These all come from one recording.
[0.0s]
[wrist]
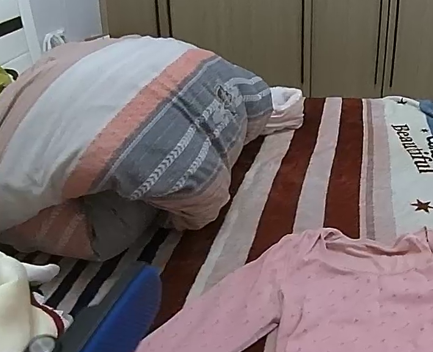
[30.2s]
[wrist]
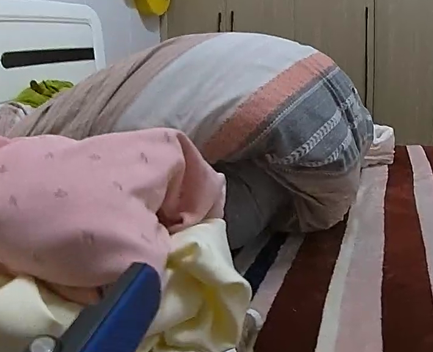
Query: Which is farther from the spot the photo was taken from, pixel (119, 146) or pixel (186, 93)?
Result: pixel (186, 93)
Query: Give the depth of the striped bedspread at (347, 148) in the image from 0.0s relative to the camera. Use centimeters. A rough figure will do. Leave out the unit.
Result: 99
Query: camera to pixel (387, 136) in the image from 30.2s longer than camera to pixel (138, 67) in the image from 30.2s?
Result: yes
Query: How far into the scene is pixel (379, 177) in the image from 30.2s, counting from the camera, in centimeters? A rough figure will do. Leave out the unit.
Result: 97
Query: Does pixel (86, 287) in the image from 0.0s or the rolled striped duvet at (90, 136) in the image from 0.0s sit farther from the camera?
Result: pixel (86, 287) in the image from 0.0s
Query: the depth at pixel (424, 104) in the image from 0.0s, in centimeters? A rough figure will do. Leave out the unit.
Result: 114
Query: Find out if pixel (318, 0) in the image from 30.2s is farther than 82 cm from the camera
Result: yes
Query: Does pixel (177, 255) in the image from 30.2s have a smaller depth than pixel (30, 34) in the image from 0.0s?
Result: yes
